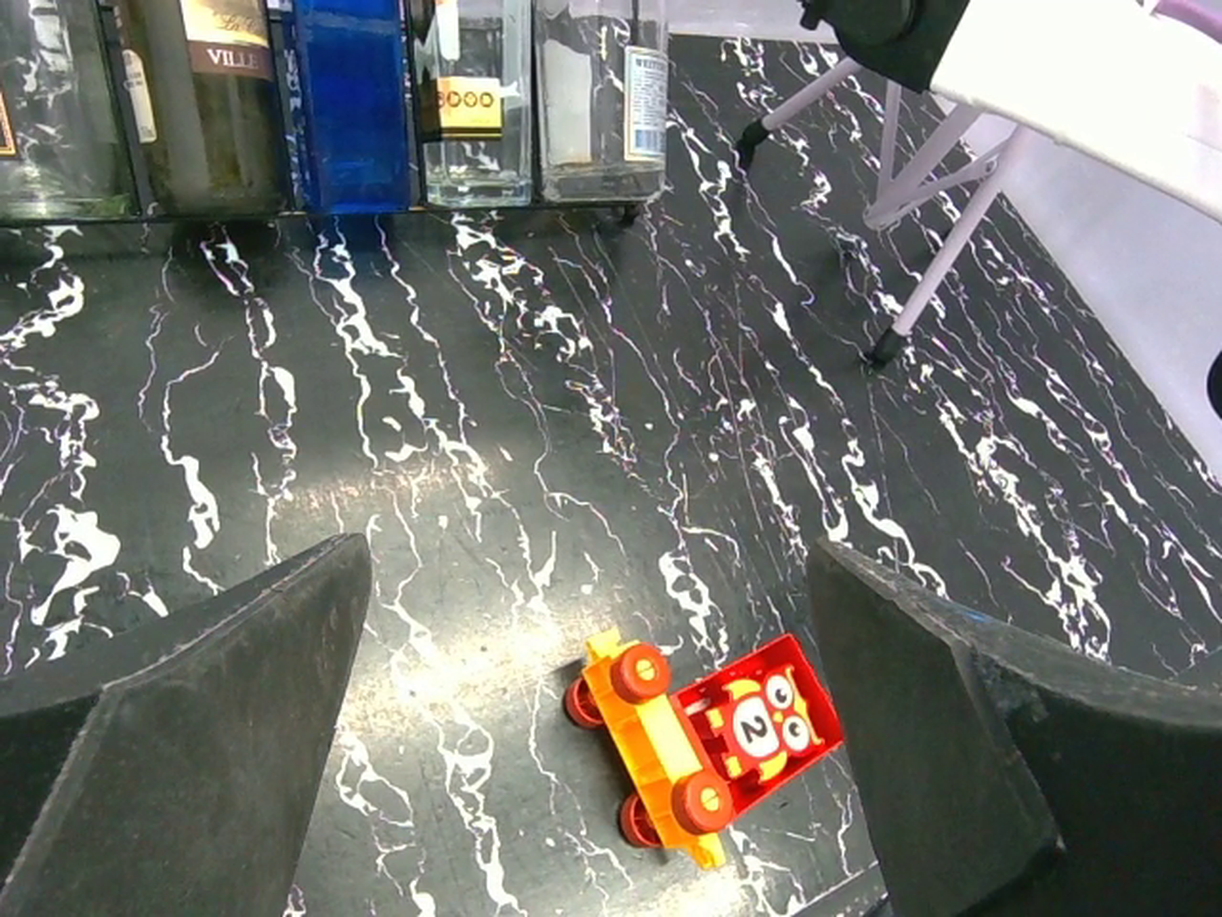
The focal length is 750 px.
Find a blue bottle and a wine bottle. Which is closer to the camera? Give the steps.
Blue bottle: pixel (350, 39), depth: about 42.4 cm
Wine bottle: pixel (197, 56), depth: about 38.5 cm
Compare the depths: 38.5 < 42.4
Answer: wine bottle
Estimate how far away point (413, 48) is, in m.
0.456
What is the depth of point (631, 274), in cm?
56.1
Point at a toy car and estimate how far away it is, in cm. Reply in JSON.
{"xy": [707, 749], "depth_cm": 39.2}
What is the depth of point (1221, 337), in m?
0.674
